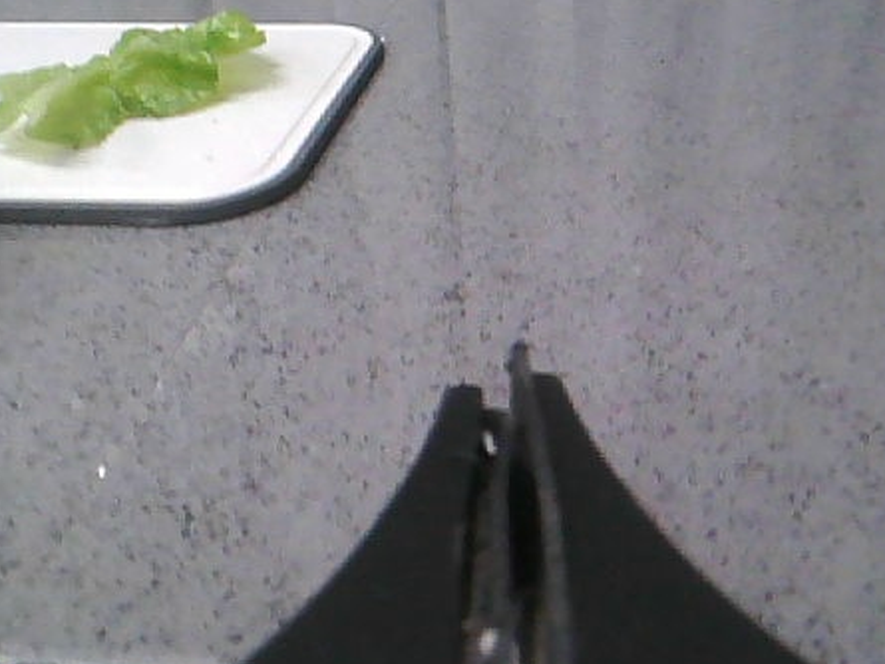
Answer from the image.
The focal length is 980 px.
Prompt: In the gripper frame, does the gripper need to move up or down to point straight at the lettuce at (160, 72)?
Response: down

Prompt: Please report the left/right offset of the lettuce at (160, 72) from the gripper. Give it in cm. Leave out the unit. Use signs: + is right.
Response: -16.6

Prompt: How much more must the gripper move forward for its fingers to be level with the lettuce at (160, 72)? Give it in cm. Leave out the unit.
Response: 37.2

